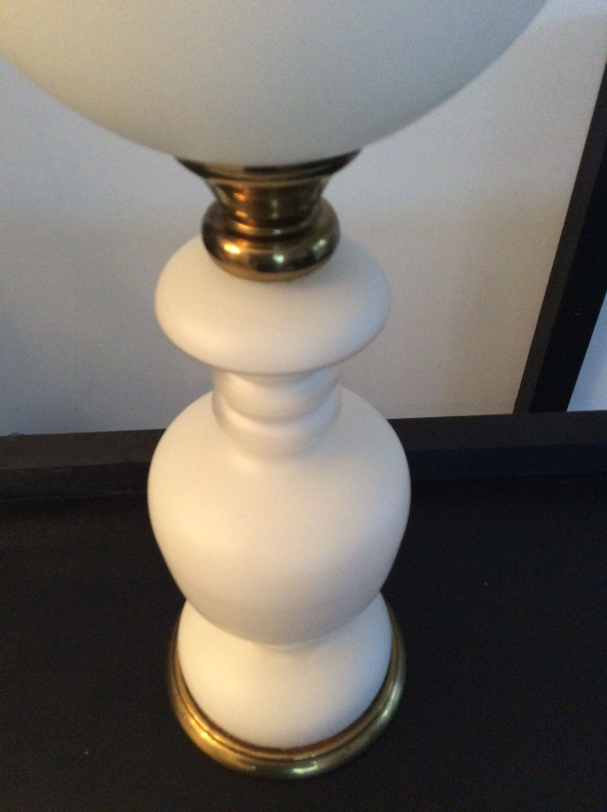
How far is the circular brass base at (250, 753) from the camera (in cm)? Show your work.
Edge pixels: (168, 688), (403, 688)
True size ~ 17.6 cm
Size in the image = 403 - 168 = 235 px
Focal length ~ 750 px
Distance from the camera = focal length * true size / size in the image = 750 * 17.6 / 235 = 56.2 cm
